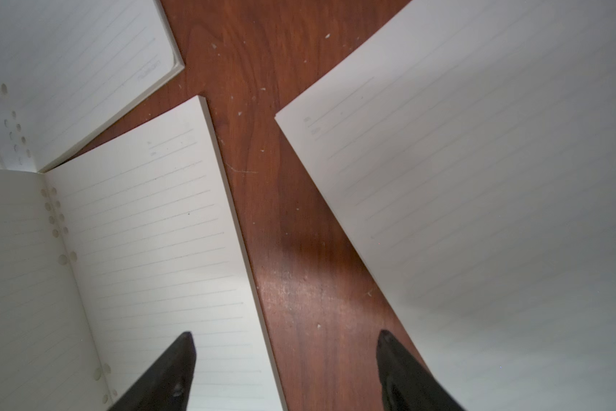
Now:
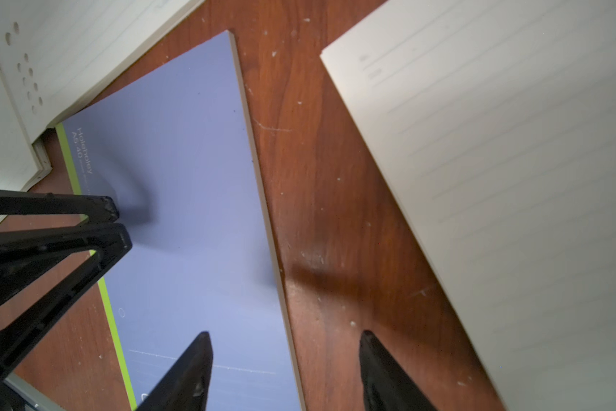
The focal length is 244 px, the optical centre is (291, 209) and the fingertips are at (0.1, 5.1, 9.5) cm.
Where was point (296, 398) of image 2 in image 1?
[277, 399]
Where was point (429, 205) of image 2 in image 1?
[363, 226]
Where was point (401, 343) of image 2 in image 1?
[357, 337]
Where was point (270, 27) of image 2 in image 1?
[235, 93]
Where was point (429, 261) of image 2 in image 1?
[367, 267]
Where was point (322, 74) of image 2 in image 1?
[278, 130]
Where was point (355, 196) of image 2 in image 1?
[311, 222]
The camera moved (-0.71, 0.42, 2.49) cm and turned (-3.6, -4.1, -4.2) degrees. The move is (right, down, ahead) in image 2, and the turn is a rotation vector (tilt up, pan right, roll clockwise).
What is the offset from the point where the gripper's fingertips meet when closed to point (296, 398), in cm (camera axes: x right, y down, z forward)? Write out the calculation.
Same point in image 1: (277, 399)
Lens distortion: small
Without the rotation = (277, 399) rotated by (3.6, 4.1, 4.2) degrees = (282, 374)
Parallax in y = 374 − 398 = -24 px
Pixels from centre = 374 − 209 = 165 px
Depth = (focal length × move down − pixels from centre × move ahead) ÷ parallax = (244 × 0.42 − 165 × 2.49) ÷ (-24) = (102.48 − 410.85) ÷ (-24) = -308.37 ÷ (-24) = 12.8 cm
Right of the camera ≈ 0.3 cm
Down from the camera ≈ 9.2 cm
Offset = (right, down, depth) − fingertips = (0.3, 9.2, 12.8) − (0.1, 5.1, 9.5) = (0.2, 4.1, 3.3) cm
Between the fingers? no
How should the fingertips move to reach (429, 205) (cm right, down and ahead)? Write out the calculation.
Same point in image 1: (363, 226)
Lens distortion: small
Without the rotation = (363, 226) rotated by (3.6, 4.1, 4.2) degrees = (381, 217)
Parallax in x = 381 − 429 = -48 px
Pixels from centre = 381 − 291 = 90 px
Depth = (focal length × move right − pixels from centre × move ahead) ÷ parallax = (244 × (-0.71) − 90 × 2.49) ÷ (-48) = (-173.24 − 224.1) ÷ (-48) = -397.34 ÷ (-48) = 8.3 cm
Right of the camera = (x − centre x) × depth ÷ focal length = (429 − 291) × 8.3 ÷ 244 = 4.7 cm
Down from the camera = (y − centre y) × depth ÷ focal length = (205 − 209) × 8.3 ÷ 244 = -0.1 cm
Offset = (right, down, depth) − fingertips = (4.7, -0.1, 8.3) − (0.1, 5.1, 9.5) = (4.6, -5.2, -1.2) cm
Between the fingers? no
